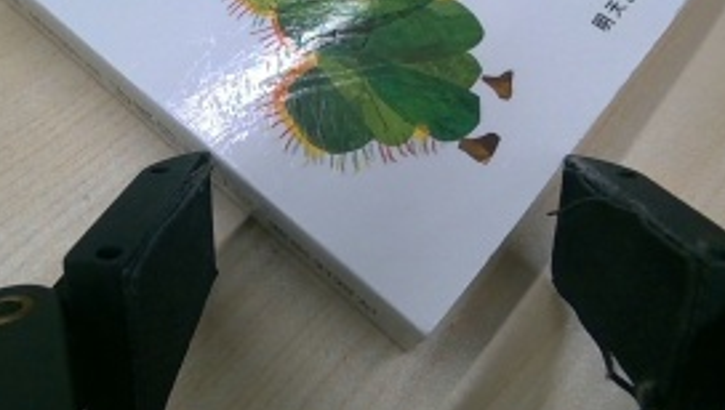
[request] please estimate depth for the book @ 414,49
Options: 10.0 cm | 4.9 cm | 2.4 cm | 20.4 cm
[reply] 10.0 cm
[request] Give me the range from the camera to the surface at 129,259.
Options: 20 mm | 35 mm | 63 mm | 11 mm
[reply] 63 mm
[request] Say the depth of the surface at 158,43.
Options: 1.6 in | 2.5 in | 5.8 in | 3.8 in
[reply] 3.8 in
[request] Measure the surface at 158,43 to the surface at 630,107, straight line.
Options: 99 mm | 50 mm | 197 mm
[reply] 99 mm
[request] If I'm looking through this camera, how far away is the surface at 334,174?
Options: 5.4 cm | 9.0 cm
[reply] 9.0 cm
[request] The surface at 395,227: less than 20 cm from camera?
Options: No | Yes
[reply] Yes
